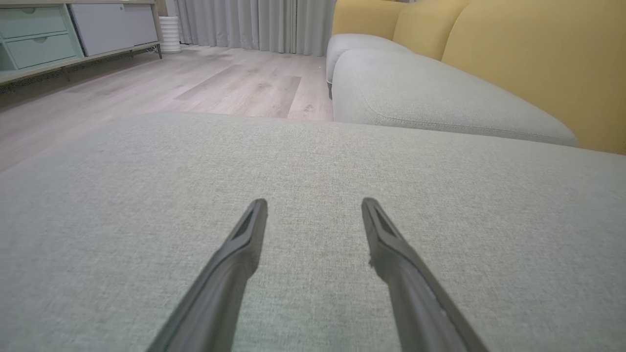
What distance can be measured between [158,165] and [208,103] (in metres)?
1.369

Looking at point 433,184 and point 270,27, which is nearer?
point 433,184

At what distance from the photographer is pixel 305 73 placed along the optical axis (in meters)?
2.296

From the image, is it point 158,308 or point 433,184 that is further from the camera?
point 433,184

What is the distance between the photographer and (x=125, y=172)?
0.723ft

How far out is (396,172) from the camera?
237 mm

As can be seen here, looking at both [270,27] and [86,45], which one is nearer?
[86,45]

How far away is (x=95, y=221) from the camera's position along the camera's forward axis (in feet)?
0.556

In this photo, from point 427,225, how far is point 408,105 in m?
0.445

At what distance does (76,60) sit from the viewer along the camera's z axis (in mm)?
1480

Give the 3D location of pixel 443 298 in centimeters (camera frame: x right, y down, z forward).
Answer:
(3.4, 2.9, 6.2)

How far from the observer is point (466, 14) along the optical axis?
1.173 meters

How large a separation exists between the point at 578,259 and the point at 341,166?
0.644 feet

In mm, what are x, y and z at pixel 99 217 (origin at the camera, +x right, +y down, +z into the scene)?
(-158, 23, 173)

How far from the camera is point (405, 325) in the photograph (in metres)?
0.067

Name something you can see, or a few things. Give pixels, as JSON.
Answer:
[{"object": "low cabinet", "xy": [43, 38]}]

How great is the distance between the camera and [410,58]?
101.6 cm

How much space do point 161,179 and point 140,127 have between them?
15.5 centimetres
